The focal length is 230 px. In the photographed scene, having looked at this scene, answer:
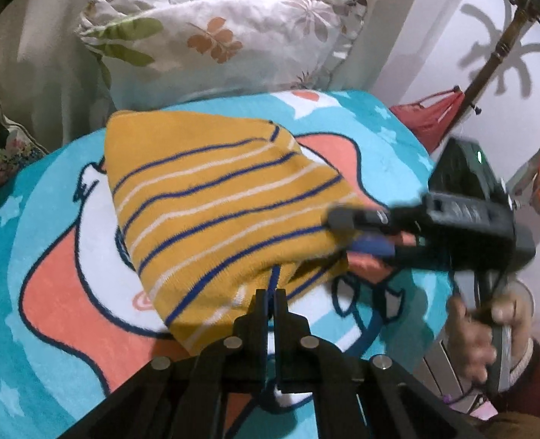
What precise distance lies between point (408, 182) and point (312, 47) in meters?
0.306

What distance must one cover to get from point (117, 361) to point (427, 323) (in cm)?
35.4

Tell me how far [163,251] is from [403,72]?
1117 millimetres

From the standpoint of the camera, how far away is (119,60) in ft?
0.679

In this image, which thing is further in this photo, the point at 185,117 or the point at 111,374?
the point at 185,117

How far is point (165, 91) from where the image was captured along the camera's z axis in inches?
11.56

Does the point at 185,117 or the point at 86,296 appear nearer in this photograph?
the point at 86,296

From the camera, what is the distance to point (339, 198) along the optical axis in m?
0.208

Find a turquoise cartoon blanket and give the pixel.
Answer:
(47, 321)

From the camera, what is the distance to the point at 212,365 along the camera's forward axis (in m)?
0.063

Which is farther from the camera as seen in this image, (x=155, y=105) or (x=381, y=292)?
(x=155, y=105)

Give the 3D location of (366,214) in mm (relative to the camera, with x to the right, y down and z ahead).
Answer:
(69, -4, 159)

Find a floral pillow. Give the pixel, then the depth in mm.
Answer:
[221, 37], 249 mm

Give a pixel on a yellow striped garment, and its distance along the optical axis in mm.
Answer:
(213, 208), 180 mm

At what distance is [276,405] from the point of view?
6.22 inches

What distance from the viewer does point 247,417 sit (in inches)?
5.77

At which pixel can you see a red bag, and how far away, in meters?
(433, 113), 0.593 meters

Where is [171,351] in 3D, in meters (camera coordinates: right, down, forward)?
(-0.084, 0.111, 0.164)

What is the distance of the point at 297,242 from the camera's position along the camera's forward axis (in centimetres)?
17.8

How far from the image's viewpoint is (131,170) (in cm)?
18.2

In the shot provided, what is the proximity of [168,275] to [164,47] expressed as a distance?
286 mm
